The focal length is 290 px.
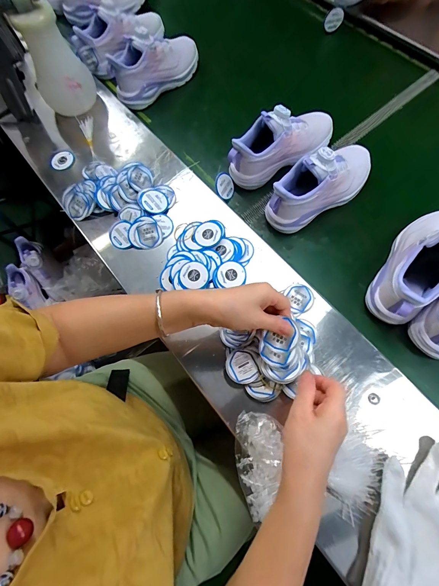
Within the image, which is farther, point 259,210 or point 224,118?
point 224,118

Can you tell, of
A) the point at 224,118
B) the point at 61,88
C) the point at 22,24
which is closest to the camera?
the point at 22,24

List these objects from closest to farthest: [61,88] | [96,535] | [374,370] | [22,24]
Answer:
[96,535] < [374,370] < [22,24] < [61,88]

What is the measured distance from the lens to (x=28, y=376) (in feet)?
0.922

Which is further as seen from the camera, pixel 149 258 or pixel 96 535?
pixel 149 258

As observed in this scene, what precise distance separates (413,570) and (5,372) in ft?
1.556

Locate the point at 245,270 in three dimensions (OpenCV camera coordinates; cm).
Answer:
(4.4, -3.8, 48.1)

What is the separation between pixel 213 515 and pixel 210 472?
0.059 m

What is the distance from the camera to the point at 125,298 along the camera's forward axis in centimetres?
36.4

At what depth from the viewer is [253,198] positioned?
1.843 feet

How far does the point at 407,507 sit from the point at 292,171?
0.490m

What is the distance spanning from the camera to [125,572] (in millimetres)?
229

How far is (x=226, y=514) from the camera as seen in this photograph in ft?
1.485

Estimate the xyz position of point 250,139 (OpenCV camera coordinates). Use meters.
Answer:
(0.057, -0.276, 0.522)

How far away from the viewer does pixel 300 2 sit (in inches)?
26.85

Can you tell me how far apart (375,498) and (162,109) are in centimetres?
80.6

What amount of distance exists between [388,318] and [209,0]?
0.946 m

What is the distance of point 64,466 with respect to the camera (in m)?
0.263

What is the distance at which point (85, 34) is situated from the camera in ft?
1.882

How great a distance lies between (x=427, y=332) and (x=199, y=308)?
1.079ft

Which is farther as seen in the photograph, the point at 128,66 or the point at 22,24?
the point at 128,66

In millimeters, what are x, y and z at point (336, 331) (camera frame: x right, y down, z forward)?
(178, 58, 441)

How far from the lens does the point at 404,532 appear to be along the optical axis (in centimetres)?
33.8
